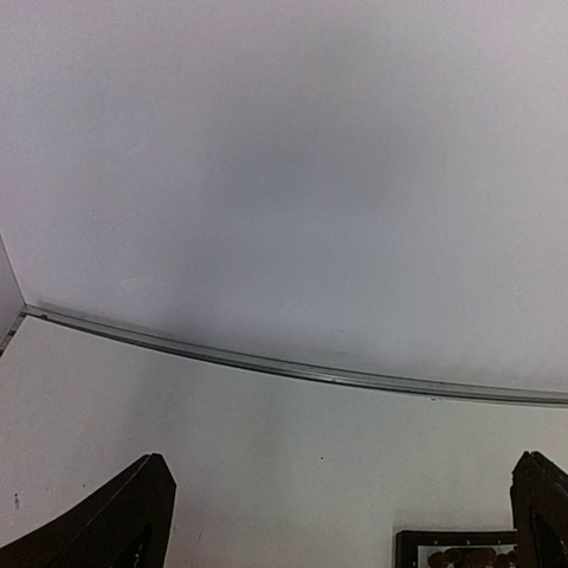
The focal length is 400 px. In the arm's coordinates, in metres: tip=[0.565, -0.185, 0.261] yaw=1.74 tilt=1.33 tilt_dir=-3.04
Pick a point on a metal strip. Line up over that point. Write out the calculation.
Metal strip: pixel (330, 376)
Going straight down, the gripper lands: below the picture
Offset right in the picture ≈ 0.057 m
Offset up in the picture ≈ 0.226 m
Picture right, in the arm's axes = (cos(yaw), sin(yaw)) = (cos(1.74), sin(1.74)) = (-0.168, 0.986)
Picture up, in the arm's axes = (-sin(yaw), cos(yaw)) = (-0.986, -0.168)
Move = offset right · picture right + offset up · picture up = 0.057 · (-0.168, 0.986) + 0.226 · (-0.986, -0.168) = (-0.232, 0.018) m
Target = tip + move = (0.565, -0.185) + (-0.232, 0.018) = (0.333, -0.167) m
Distance to move = √((-0.232)² + 0.018²) = 0.233 m
Already lined up (within 0.02 m)? 0.233 ≥ 0.02, so no
